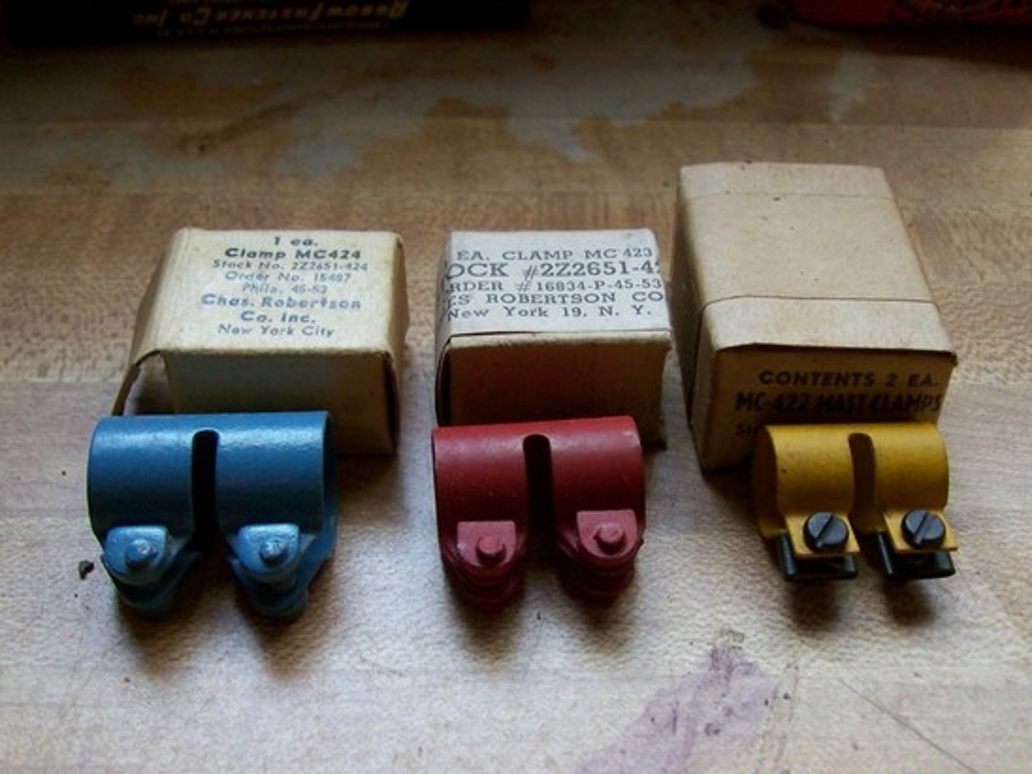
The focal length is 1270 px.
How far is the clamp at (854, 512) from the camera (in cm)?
22.9
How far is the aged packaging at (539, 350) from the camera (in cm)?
26.1
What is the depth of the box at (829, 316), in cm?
26.7
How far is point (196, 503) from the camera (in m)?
0.213
